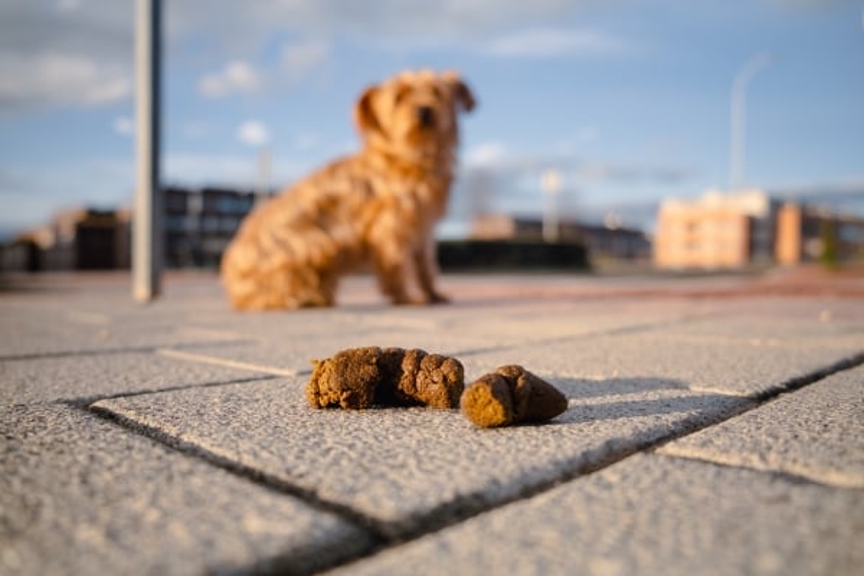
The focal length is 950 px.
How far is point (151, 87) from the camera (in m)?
1.394
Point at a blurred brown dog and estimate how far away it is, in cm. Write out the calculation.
Pixel: (360, 206)
Endpoints: (257, 307), (470, 91)
Size in pixels = √((470 - 257)² + (307 - 91)²) = 303 px
Physical size ≈ 42.6 cm
Depth = focal length × physical size / size in pixels = 950 × 42.6 / 303 = 133.6 cm
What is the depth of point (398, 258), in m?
1.343
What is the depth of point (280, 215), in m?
1.336
